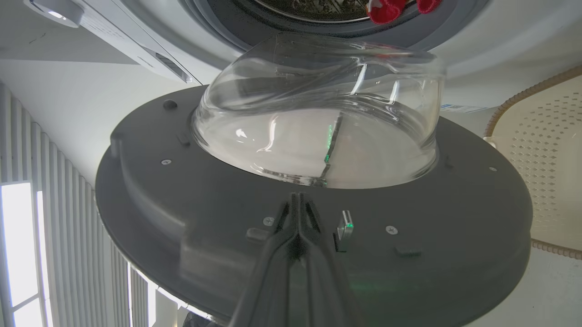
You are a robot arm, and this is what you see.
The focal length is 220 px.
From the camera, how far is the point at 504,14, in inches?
It's roughly 8 inches from the lens.
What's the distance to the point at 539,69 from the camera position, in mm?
279 millimeters or so.
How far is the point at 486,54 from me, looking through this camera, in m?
Roughly 0.28 meters.
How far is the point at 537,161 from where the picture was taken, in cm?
The point at 537,161 sits about 33 centimeters away.
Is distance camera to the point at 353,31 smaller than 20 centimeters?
No.
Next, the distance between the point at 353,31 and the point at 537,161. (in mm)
About 353 millimeters.
